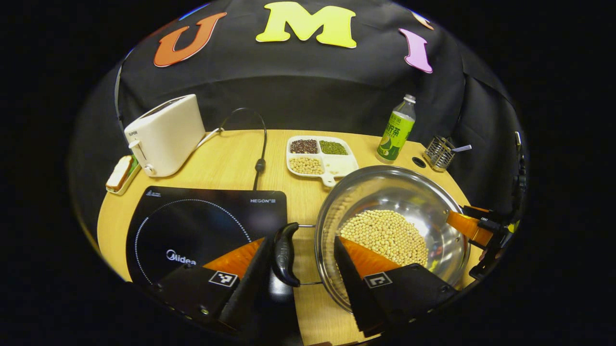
Q: Is it the stainless steel pot at (424,202) or the black induction cooktop at (202,221) that's closer to the camera?
A: black induction cooktop
Q: Measure the straight-line distance from the black induction cooktop at (202,221) to pixel (342,115). (Unit: millimeters) No need to be exact. Just the number.
A: 531
Q: What's the as-the-crow-flies distance from the stainless steel pot at (424,202) to pixel (372,161) in millimeters? No need to be exact. Just the number.
A: 177
Q: Estimate the camera's range to pixel (372,161). (Unit: millimeters) No need to be exact. Just the number.
A: 352
Q: Can you measure pixel (297,121) to pixel (408,126) in millimeters? No need to be exact. Just the number.
A: 369
Q: Pixel (341,166) is how far from pixel (204,236) in millimeters? No need to be exact. Just the number.
A: 275
Q: depth of pixel (204,236)
(Unit: millimeters) No need to be exact. Just the number.
A: 138
Q: How much distance separates the camera from pixel (342,115) in millimeters? No need to be exact. Just the number.
A: 497
